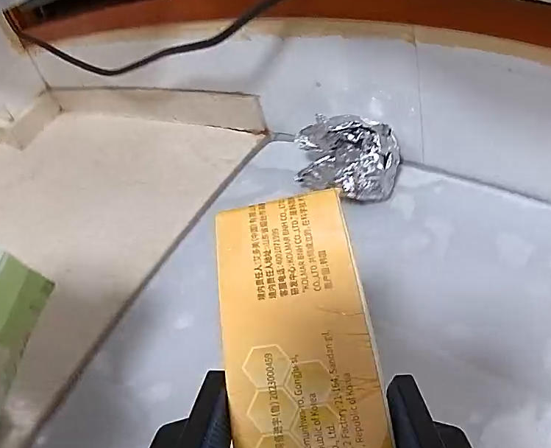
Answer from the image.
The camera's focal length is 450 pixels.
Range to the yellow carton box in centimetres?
Roughly 9.9 cm.
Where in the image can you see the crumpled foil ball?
(352, 156)
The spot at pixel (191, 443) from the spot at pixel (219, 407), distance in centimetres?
Roughly 1.6 cm.
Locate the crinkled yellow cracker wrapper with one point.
Not in the image.
